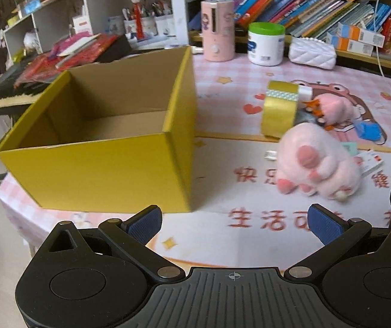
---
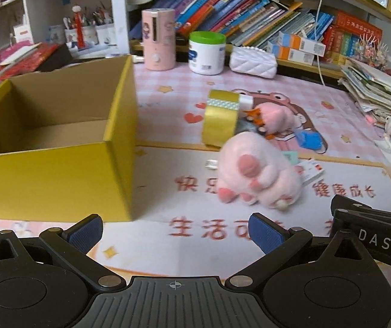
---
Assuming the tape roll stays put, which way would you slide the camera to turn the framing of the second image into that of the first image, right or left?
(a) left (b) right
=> a
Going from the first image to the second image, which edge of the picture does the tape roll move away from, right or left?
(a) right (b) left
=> a
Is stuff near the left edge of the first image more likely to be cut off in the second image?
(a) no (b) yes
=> b
